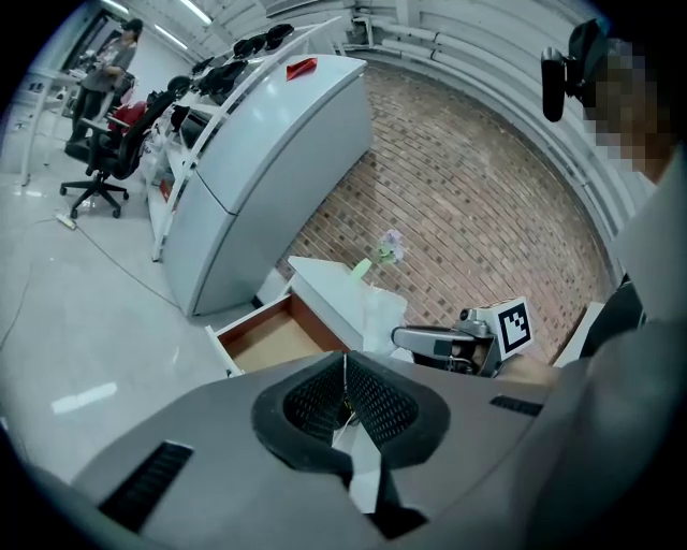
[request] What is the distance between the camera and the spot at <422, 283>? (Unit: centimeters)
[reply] 97.2
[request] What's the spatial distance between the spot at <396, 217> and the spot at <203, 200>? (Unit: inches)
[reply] 43.1
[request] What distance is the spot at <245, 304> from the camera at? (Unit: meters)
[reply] 1.183
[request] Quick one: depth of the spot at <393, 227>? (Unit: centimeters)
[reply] 100.5
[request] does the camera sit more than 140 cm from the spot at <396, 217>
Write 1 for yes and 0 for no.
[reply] 0
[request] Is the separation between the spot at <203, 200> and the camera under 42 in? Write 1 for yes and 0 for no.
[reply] 1
